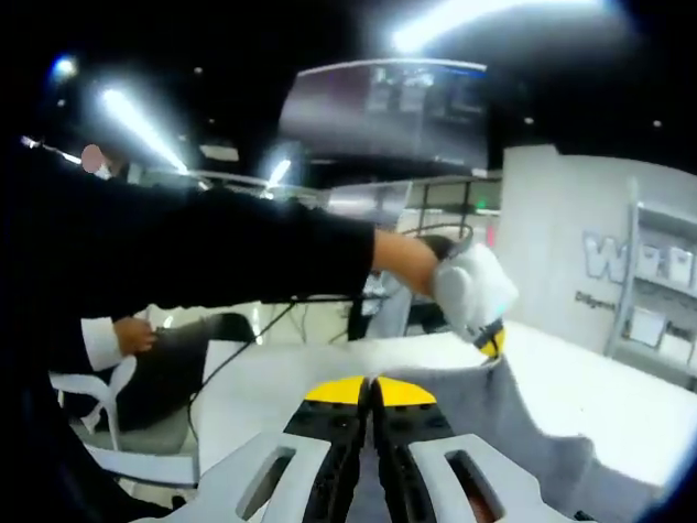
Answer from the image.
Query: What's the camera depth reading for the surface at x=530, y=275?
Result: around 6.6 feet
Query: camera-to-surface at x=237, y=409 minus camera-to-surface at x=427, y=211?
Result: around -13.2 feet
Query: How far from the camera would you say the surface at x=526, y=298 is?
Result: around 6.7 feet
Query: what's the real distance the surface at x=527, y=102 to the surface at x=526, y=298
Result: around 7.0 feet
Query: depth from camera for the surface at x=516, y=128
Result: around 6.0 feet
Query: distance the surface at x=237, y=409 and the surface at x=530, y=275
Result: around 9.2 feet
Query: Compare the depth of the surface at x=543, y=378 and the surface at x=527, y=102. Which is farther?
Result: the surface at x=527, y=102
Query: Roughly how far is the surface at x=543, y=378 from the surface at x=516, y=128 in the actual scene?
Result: around 9.1 feet
